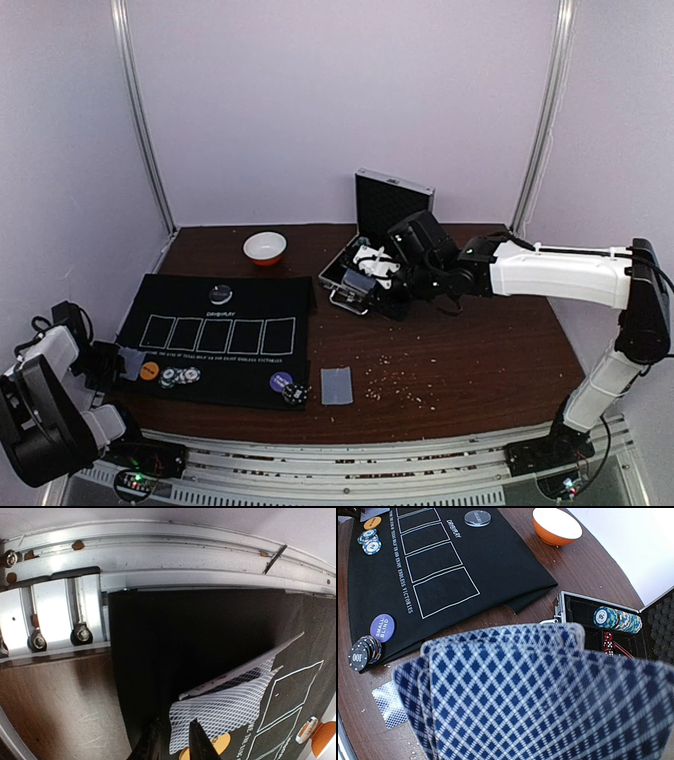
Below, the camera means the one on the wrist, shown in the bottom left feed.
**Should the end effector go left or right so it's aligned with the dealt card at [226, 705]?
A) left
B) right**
B

